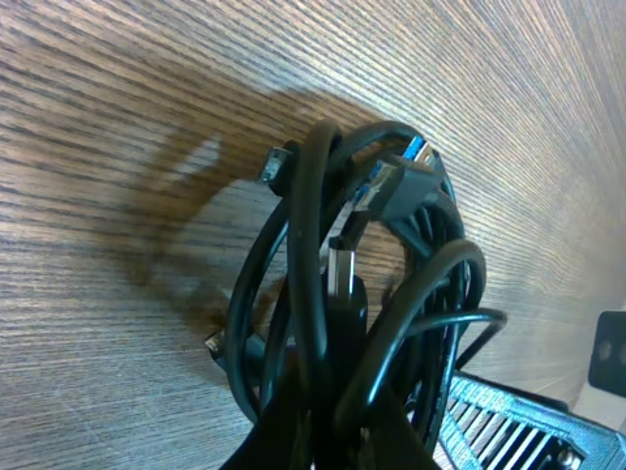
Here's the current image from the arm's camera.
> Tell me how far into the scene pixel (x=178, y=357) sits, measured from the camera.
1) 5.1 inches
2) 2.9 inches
1)
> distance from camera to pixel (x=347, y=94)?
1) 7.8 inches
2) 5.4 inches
2)
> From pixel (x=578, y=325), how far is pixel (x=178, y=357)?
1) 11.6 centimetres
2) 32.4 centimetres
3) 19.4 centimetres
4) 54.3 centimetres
4)
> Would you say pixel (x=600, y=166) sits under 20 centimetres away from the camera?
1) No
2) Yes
1)
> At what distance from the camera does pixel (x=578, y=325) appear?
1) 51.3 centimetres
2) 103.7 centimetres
1)
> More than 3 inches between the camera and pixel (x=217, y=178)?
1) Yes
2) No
1)
